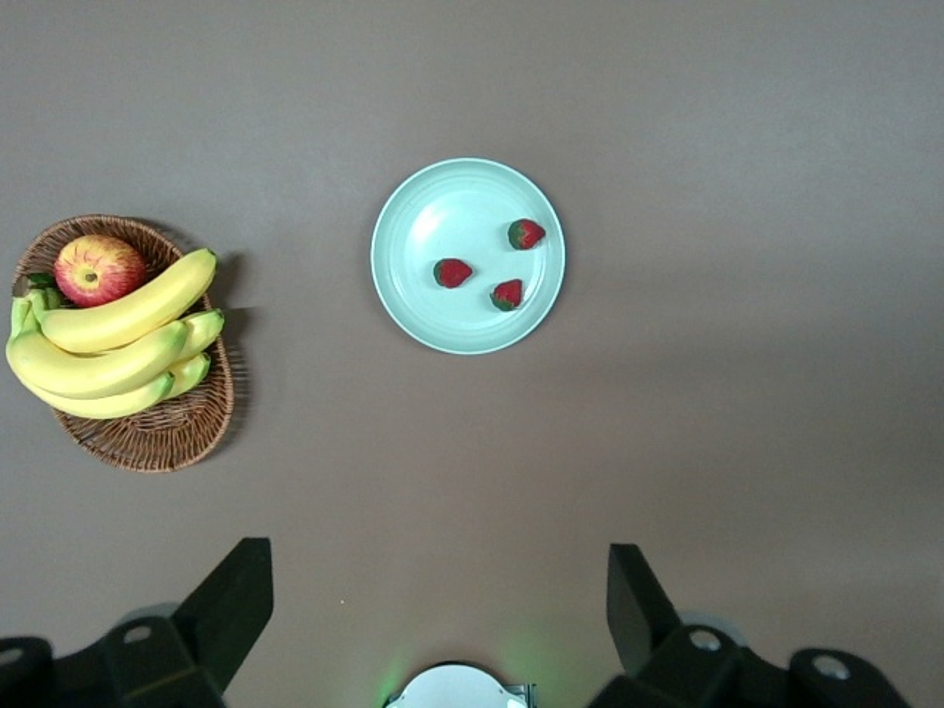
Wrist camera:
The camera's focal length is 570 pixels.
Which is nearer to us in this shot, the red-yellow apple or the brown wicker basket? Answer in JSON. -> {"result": "red-yellow apple"}
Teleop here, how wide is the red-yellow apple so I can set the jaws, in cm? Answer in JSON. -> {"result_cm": 7.7}
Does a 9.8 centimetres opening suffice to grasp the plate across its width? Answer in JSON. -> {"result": false}
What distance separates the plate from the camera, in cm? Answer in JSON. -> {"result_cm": 59.3}
